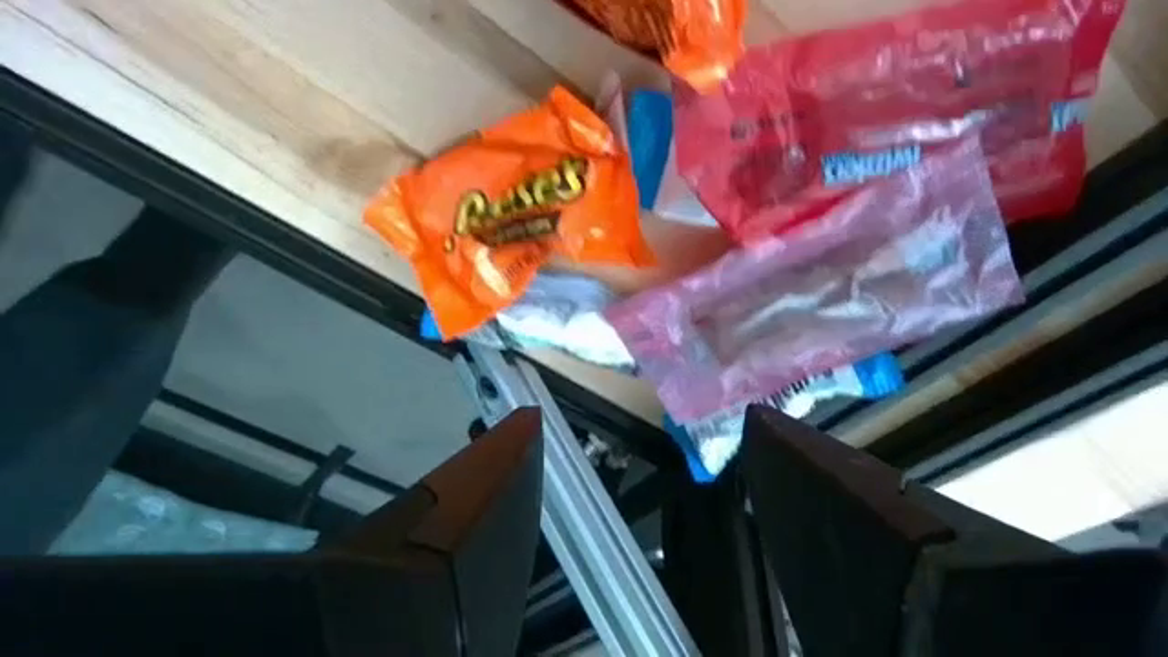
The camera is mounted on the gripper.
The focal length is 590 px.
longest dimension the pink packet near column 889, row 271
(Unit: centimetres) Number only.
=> 10.8
